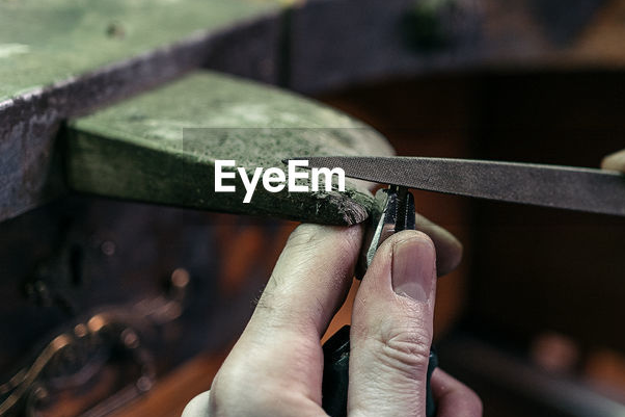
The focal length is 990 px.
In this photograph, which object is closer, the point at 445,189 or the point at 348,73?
the point at 445,189

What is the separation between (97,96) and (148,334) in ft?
0.69

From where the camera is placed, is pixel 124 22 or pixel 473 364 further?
pixel 473 364

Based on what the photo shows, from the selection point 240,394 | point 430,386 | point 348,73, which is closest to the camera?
point 240,394

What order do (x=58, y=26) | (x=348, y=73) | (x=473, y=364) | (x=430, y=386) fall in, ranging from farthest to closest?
(x=473, y=364), (x=348, y=73), (x=58, y=26), (x=430, y=386)

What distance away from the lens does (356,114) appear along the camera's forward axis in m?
1.14

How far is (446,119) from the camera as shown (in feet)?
4.53

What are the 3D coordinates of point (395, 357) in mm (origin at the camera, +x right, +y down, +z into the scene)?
(39, 70, 469)

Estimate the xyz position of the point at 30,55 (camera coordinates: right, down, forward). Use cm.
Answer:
(-17, -9, 62)

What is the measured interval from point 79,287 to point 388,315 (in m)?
0.29

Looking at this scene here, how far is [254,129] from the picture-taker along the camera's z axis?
1.89 ft

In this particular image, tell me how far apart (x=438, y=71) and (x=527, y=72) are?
47cm

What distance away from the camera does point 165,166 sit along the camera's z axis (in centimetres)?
55

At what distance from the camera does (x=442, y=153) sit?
4.49 feet

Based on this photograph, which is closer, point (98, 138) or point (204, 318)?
point (98, 138)

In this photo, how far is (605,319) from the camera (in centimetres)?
142

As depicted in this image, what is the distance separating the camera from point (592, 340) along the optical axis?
1460 mm

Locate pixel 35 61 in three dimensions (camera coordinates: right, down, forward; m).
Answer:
(-0.17, -0.09, 0.61)

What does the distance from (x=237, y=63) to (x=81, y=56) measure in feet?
0.48

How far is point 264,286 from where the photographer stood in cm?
49

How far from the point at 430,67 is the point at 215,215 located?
0.28 metres

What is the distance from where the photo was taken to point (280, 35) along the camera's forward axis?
790 millimetres

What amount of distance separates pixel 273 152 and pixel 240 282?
1.06ft
